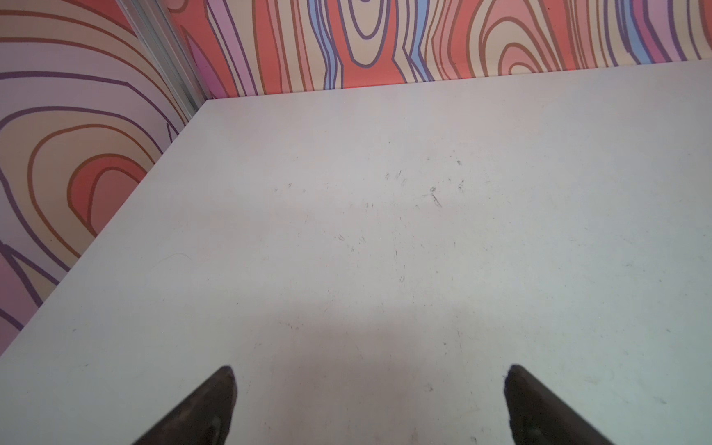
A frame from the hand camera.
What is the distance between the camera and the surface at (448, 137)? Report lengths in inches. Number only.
11.3
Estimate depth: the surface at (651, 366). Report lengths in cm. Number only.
13.7
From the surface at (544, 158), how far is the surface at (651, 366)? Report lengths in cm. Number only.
16.8
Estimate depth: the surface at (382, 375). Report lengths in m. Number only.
0.156
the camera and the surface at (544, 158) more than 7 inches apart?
yes
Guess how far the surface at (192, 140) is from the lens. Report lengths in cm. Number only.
35.1
